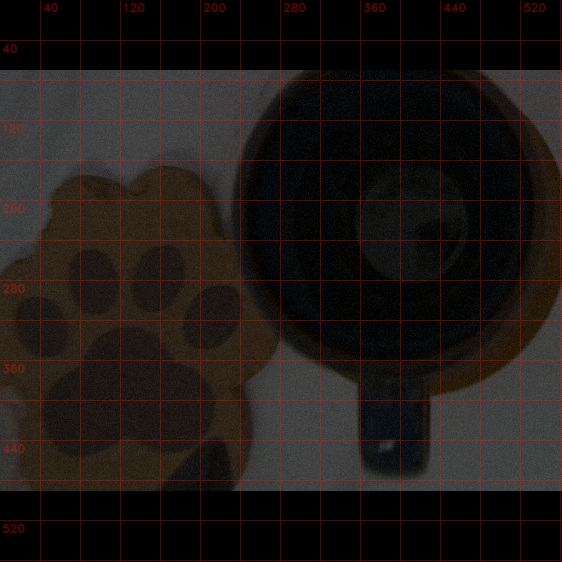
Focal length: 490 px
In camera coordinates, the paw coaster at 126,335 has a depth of 211 mm.
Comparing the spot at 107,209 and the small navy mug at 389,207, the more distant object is the spot at 107,209.
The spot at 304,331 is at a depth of 103 mm.
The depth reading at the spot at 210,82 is 201 mm.
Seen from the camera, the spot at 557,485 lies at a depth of 167 mm.
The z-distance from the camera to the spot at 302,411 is 197 mm.
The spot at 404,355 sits 99 mm from the camera.
